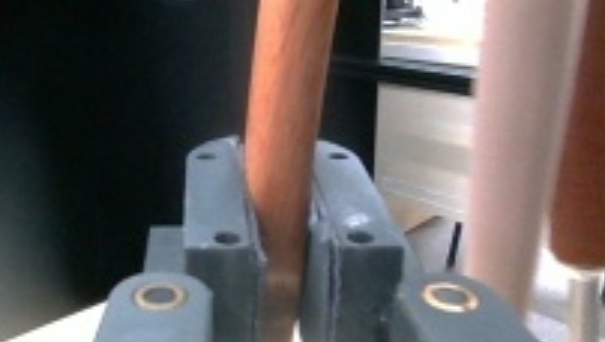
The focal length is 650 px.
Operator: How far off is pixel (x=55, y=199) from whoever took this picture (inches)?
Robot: 58.6 in.
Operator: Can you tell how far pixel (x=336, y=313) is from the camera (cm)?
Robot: 8.1 cm.
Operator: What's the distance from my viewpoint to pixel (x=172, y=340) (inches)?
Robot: 2.5 in.
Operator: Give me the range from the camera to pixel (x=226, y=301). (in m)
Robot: 0.079 m.
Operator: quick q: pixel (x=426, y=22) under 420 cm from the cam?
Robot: Yep.
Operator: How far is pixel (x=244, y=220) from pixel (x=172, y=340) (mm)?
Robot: 24 mm.
